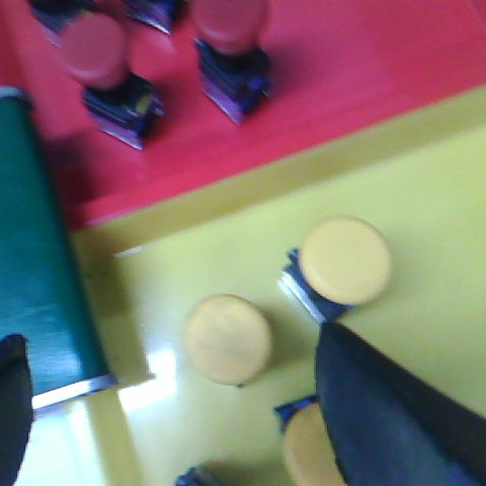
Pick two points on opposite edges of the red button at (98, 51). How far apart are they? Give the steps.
Physical span ≈ 3.3 cm
Endpoints: (62, 54), (126, 50)
Span in the image = √((126 - 62)² + (54 - 50)²) = 64 px
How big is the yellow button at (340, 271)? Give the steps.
Physical span ≈ 3.9 cm
Endpoints: (327, 298), (365, 222)
Span in the image = √((365 - 327)² + (298 - 222)²) = 85 px
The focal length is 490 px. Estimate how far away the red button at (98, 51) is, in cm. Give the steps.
Distance = focal length × physical span / span in the image = 490 × 3.3 / 64 = 25.3 cm
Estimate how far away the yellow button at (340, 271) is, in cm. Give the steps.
Distance = focal length × physical span / span in the image = 490 × 3.9 / 85 = 22.5 cm
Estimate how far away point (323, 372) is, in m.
0.112
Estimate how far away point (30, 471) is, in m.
0.285
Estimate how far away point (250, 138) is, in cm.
31.5
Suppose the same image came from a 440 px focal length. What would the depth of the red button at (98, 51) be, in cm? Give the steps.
Distance = focal length × physical span / span in the image = 440 × 3.3 / 64 = 22.7 cm
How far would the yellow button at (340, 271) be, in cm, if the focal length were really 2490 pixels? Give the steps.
Distance = focal length × physical span / span in the image = 2490 × 3.9 / 85 = 114.2 cm
